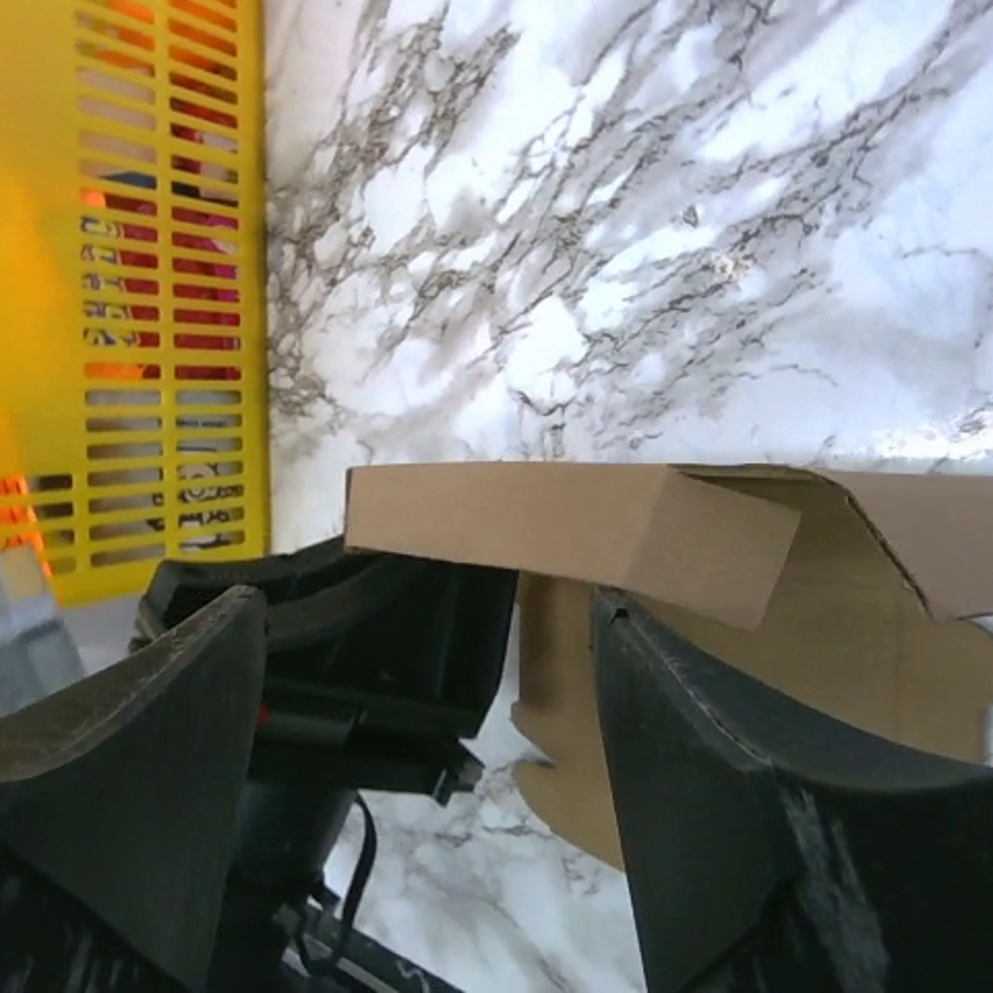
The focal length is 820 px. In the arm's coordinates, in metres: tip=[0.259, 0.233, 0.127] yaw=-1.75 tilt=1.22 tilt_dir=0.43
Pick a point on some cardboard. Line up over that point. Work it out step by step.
Cardboard: pixel (836, 584)
Spot straight below the gripper: (804, 573)
Error right in the picture ≈ 0.009 m
Error up in the picture ≈ -0.003 m
Picture right, in the arm's axes = (cos(yaw), sin(yaw)) = (cos(-1.75), sin(-1.75)) = (-0.178, -0.984)
Picture up, in the arm's axes = (-sin(yaw), cos(yaw)) = (0.984, -0.178)
Move = error right × picture right + error up × picture up = 0.009 × (-0.178, -0.984) + (-0.003) × (0.984, -0.178) = (-0.005, -0.008) m
New position = tip + move = (0.259, 0.233) + (-0.005, -0.008) = (0.254, 0.225) m
Distance to move = √((-0.005)² + (-0.008)²) = 0.009 m
Lined up already (within 0.02 m)? 0.009 < 0.02, so yes
